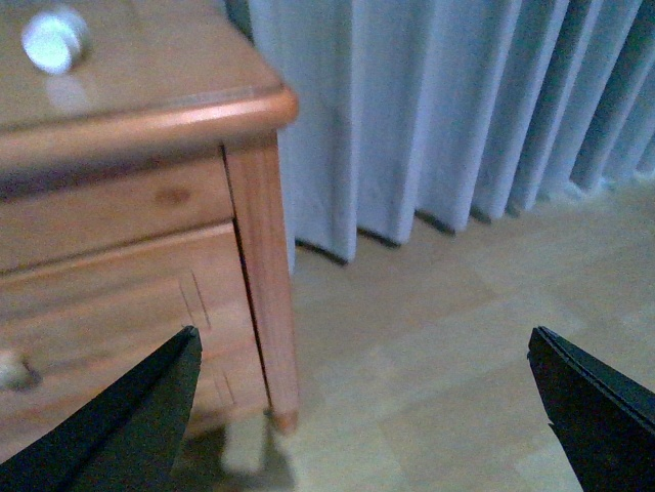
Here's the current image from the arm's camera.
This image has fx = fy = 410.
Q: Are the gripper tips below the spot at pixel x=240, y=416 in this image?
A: no
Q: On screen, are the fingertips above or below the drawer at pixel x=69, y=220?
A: below
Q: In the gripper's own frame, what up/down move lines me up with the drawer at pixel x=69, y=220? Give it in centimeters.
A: down 4.3 centimeters
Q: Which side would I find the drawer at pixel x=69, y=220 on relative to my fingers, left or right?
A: left
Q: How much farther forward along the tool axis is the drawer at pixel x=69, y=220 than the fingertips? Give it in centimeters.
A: 15.6 centimeters
